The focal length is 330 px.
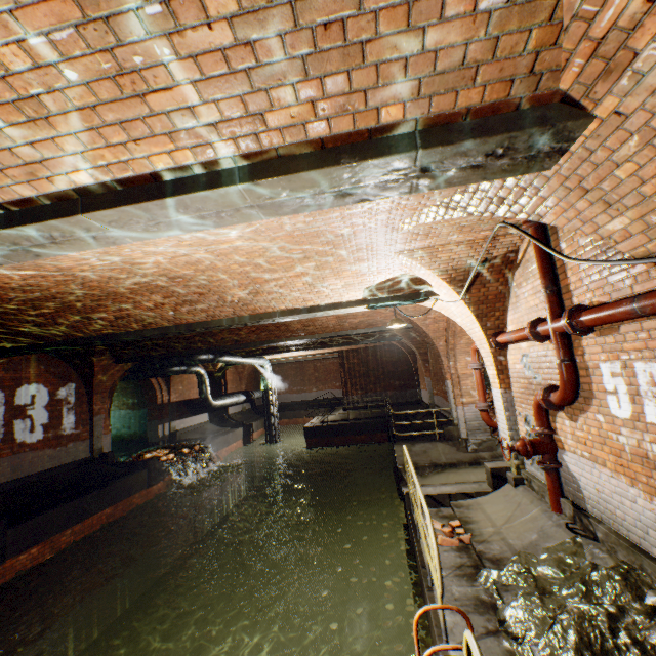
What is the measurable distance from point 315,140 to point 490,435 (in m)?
11.1

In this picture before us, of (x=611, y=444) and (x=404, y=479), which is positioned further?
(x=404, y=479)

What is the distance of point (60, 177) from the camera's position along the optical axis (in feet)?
7.60

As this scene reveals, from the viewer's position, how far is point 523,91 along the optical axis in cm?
197

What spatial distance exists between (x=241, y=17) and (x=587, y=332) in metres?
4.47

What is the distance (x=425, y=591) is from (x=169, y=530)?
44.2ft

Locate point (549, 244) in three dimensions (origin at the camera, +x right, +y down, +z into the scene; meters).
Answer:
(3.09, -1.16, 4.56)

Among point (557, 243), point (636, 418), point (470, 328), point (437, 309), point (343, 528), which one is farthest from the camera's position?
point (343, 528)

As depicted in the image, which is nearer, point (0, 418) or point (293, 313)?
point (293, 313)

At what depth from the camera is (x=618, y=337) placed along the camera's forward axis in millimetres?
3504

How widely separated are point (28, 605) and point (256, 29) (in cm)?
1304

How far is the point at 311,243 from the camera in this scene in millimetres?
4645

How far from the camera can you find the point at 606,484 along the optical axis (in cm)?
400

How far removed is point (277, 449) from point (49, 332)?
16.4 m

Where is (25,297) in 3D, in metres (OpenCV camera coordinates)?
(-5.24, -0.52, 5.68)

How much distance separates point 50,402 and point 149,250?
11585 mm

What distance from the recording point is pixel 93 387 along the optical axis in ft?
43.4

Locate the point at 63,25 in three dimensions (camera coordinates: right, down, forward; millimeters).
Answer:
(-1233, -1410, 1526)

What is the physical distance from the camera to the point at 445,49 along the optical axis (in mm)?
1736

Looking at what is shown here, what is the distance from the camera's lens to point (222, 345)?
1278cm

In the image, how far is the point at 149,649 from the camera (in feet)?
33.6

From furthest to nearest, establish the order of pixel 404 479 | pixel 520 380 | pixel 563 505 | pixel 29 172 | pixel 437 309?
pixel 404 479
pixel 437 309
pixel 520 380
pixel 563 505
pixel 29 172
